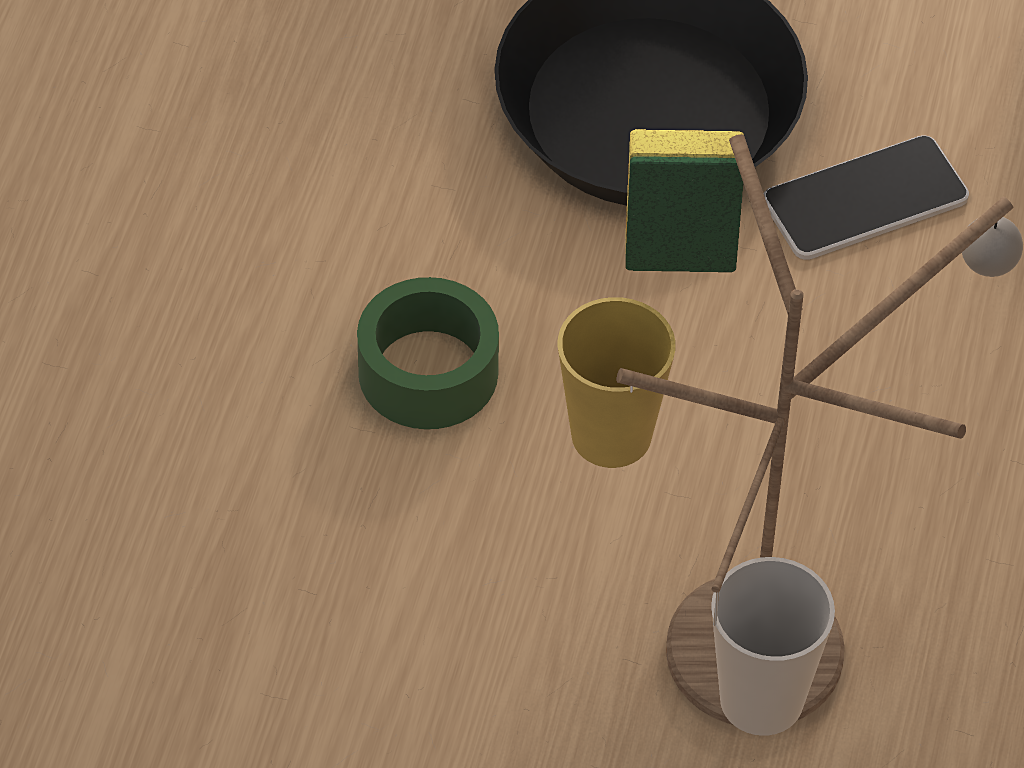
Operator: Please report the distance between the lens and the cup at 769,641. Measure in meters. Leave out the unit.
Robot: 2.45
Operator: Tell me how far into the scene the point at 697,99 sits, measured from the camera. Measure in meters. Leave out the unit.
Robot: 2.96
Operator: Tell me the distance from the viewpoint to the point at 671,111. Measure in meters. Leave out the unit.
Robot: 2.95
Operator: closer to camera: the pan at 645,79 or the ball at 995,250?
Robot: ball
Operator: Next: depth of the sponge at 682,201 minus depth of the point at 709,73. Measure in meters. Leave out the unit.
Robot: -0.56
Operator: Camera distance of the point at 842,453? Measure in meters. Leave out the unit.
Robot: 2.77
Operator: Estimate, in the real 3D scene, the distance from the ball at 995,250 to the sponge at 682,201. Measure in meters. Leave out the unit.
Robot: 0.20
